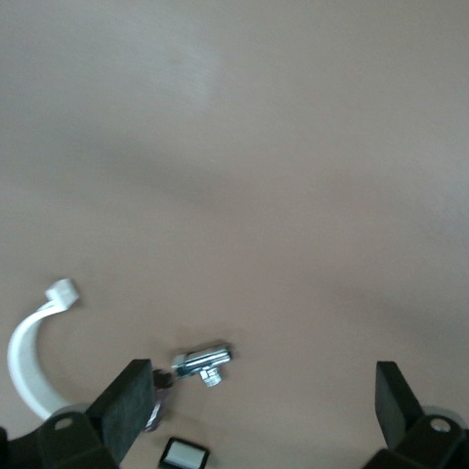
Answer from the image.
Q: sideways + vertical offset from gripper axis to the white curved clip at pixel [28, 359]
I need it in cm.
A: 28 centimeters left; 9 centimeters down
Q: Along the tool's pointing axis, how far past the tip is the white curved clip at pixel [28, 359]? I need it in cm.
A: approx. 24 centimeters
